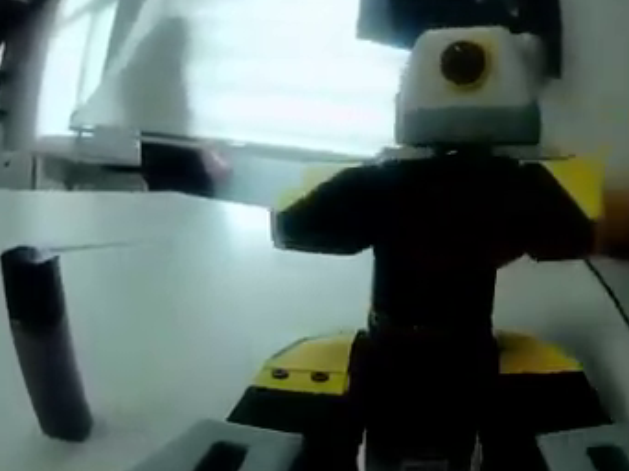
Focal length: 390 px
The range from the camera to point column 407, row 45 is 87.2 cm.
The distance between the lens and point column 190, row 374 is 22.1 cm.
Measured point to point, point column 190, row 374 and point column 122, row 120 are 243.0 cm apart.
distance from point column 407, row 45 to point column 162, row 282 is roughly 81.1 cm
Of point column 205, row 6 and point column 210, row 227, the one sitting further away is point column 205, row 6.
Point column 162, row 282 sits 38.5 cm from the camera.
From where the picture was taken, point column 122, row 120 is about 220.9 cm away.
